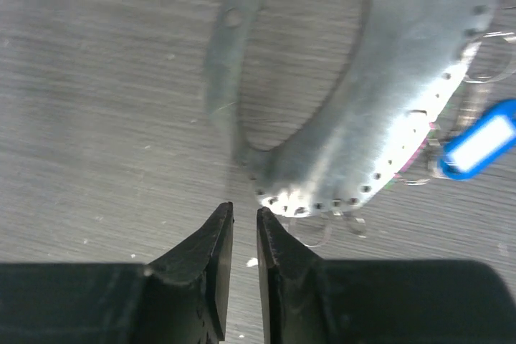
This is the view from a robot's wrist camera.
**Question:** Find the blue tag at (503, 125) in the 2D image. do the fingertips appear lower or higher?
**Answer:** lower

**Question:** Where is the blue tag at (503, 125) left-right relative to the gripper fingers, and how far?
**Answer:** 12.7 centimetres right

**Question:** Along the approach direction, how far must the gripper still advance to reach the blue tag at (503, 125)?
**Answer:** 3.3 centimetres

